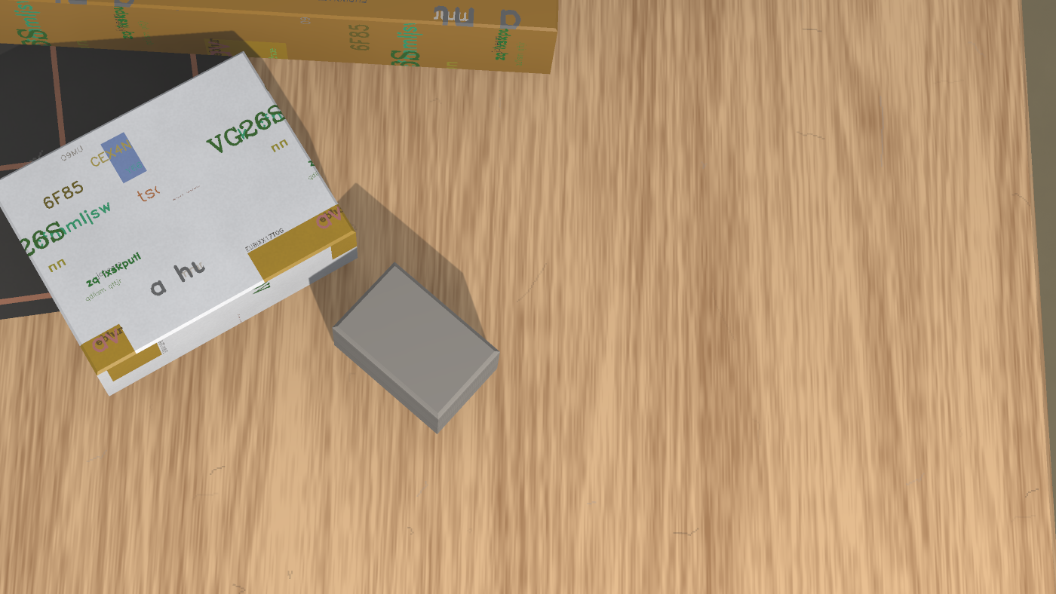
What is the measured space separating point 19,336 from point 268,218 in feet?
0.288

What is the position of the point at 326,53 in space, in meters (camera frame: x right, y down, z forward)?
(-0.065, -0.079, 0.632)

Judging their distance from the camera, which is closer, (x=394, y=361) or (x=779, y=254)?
(x=394, y=361)

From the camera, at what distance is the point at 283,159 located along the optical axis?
59.9 cm

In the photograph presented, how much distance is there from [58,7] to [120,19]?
19mm

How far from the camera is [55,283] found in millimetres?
584

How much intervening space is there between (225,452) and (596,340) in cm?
12.1

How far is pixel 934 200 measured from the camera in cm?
63.8

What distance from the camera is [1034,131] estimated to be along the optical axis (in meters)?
1.540

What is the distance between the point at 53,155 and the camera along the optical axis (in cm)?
59.5

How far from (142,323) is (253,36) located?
10.3 centimetres

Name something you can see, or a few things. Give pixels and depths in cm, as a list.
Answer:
- box [176, 221]: 59.1 cm

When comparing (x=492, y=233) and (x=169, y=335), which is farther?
(x=492, y=233)

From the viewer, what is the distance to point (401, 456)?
0.602m

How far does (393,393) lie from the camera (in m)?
0.602

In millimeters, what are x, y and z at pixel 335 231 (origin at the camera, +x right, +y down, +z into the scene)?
(-59, -20, 594)

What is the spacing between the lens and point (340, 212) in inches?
23.44

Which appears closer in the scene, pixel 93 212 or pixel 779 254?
pixel 93 212
